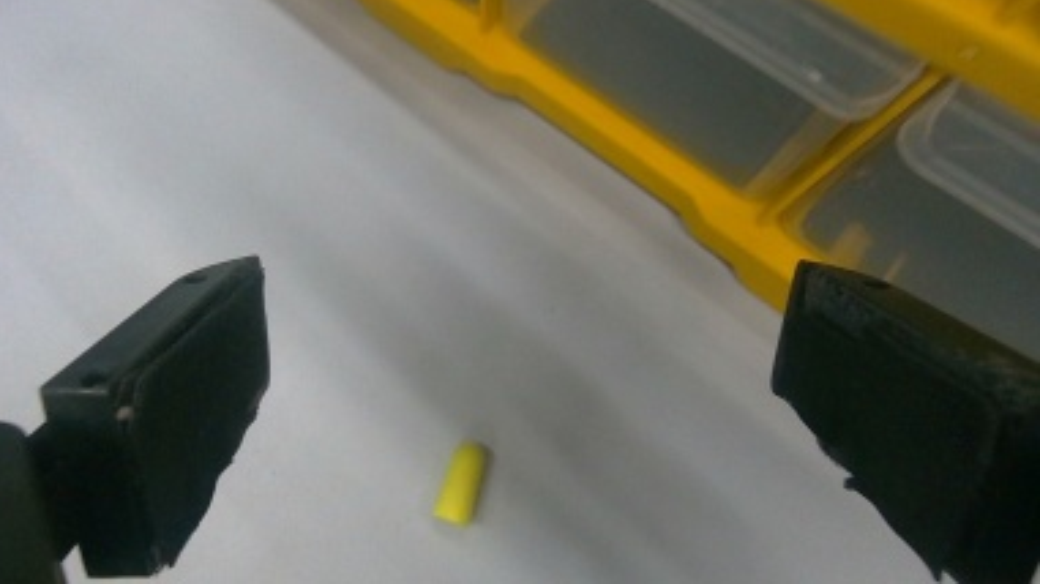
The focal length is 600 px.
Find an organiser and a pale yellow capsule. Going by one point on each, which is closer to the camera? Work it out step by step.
Organiser: at (735, 75), depth ≈ 15.9 cm
Pale yellow capsule: at (459, 495), depth ≈ 18.5 cm
Comparison: 15.9 < 18.5
Closer: organiser
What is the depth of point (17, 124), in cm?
24.5
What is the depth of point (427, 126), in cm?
24.0
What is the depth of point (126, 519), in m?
0.06
